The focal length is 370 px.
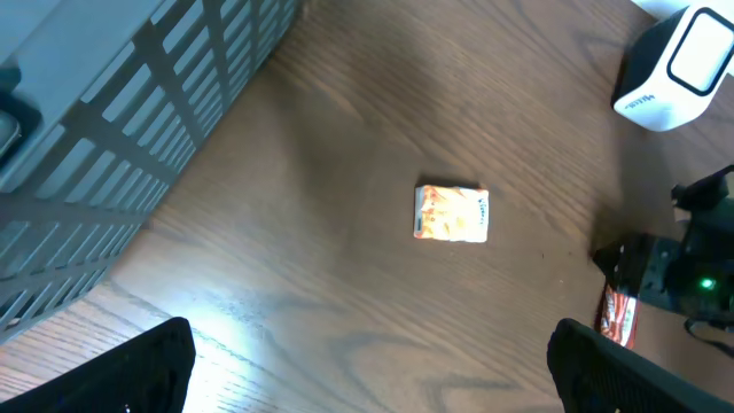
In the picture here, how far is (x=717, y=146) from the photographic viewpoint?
0.51m

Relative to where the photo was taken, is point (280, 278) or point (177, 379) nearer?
point (177, 379)

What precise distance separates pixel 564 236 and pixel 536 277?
0.204ft

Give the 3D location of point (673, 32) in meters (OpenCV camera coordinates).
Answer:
(0.339, -0.195, 0.411)

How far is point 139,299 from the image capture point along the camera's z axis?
32.5 cm

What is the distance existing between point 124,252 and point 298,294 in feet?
0.52

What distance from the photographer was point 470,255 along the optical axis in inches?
16.05

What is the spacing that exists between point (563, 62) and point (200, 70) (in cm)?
43.5

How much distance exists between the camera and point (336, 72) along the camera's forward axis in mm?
390

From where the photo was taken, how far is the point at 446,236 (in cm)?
37.3

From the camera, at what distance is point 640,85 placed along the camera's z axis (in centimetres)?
42.9

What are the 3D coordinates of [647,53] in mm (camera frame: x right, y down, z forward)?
(336, -186, 445)

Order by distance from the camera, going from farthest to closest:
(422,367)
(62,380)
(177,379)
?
(422,367)
(177,379)
(62,380)

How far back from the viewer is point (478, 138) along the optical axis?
0.42 m

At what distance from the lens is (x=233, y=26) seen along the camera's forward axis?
215 millimetres

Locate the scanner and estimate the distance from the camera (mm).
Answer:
(677, 62), 416 mm

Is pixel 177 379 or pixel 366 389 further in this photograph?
pixel 366 389

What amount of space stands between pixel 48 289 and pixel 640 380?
278 mm
